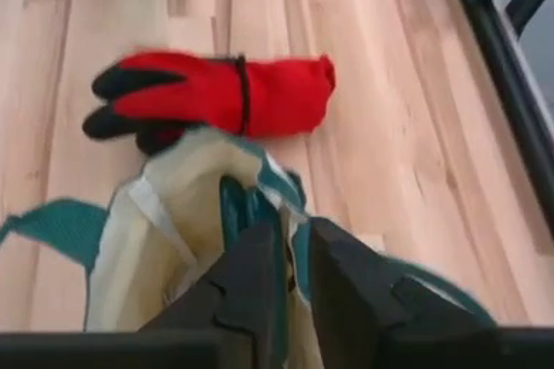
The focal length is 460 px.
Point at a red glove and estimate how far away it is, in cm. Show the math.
Position in the image: (169, 91)
Edges: (108, 102), (326, 102)
Apparent span = 326 - 108 = 218 px
Real span: about 16.0 cm
Depth = focal length * real span / apparent span = 460 * 16.0 / 218 = 33.8 cm
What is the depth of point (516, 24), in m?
0.485
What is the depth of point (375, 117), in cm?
39.4
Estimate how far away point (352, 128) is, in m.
0.388
